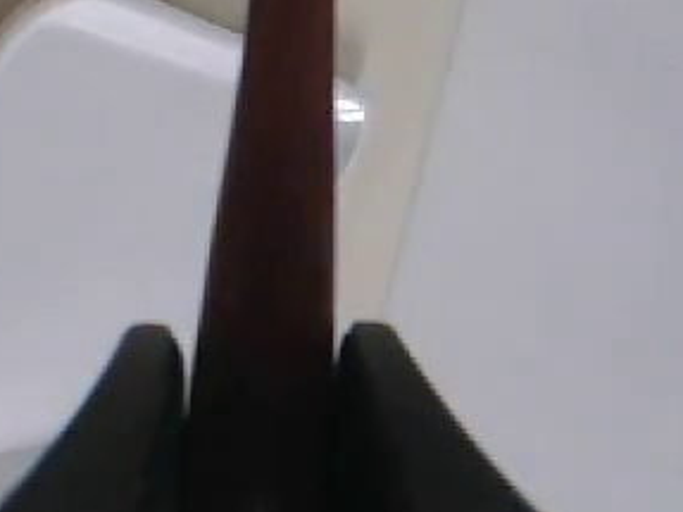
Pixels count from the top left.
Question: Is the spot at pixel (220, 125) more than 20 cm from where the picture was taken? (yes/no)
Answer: yes

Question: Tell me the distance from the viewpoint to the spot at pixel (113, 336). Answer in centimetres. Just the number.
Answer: 45.4

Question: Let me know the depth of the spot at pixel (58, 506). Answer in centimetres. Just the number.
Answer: 8.4

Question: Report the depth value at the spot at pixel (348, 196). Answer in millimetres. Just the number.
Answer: 577

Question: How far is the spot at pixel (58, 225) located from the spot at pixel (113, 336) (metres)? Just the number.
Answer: 0.088

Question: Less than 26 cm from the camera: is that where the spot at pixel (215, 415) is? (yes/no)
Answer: yes

